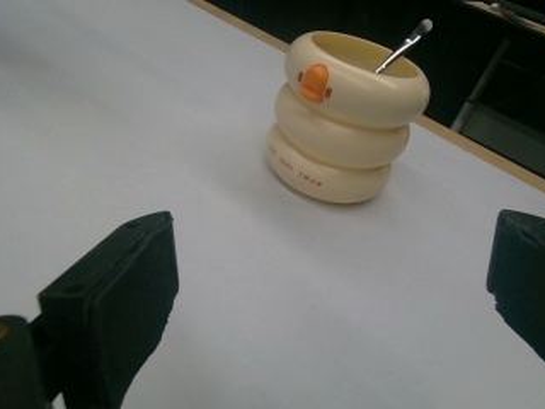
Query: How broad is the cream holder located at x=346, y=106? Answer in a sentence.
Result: Measured across, the cream holder located at x=346, y=106 comes to 9.6 centimeters.
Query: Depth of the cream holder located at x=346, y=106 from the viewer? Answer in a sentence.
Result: The range from the camera to the cream holder located at x=346, y=106 is 22.5 centimeters.
